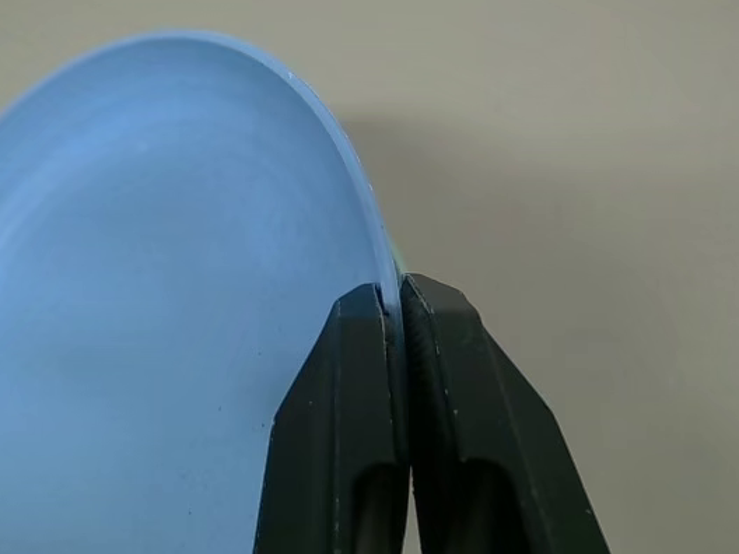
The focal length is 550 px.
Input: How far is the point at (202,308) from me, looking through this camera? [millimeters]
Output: 132 millimeters
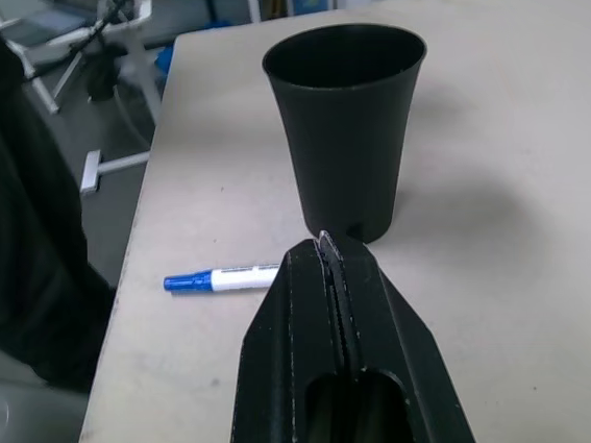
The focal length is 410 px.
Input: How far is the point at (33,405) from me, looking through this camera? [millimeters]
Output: 404 millimeters
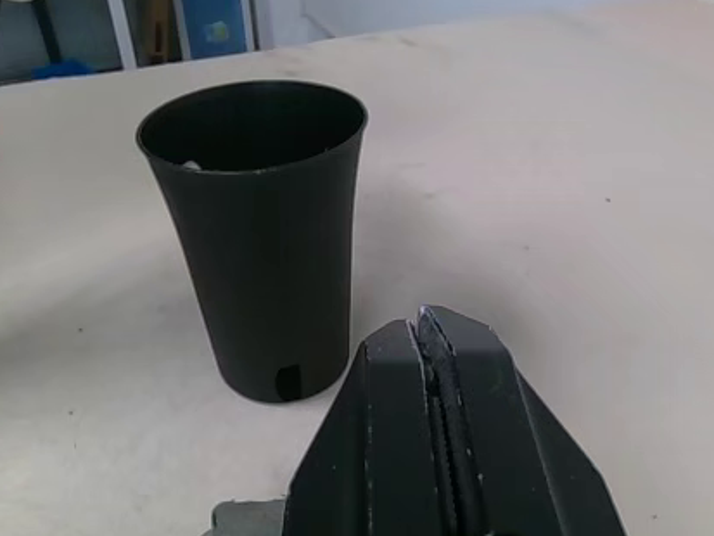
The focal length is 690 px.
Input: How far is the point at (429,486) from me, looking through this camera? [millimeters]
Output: 61 millimeters
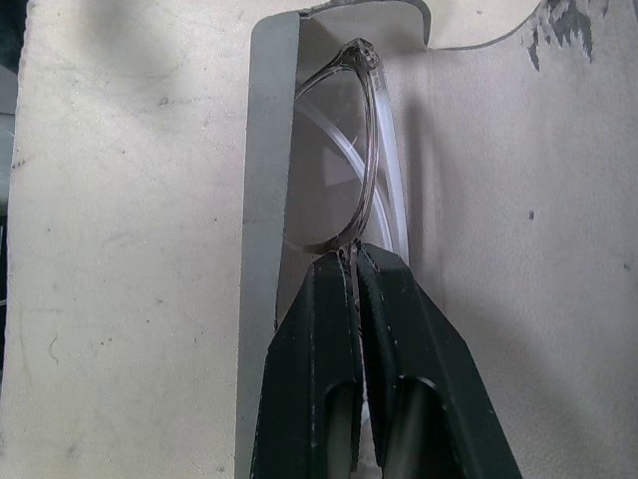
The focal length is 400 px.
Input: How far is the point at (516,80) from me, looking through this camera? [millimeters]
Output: 126 millimeters
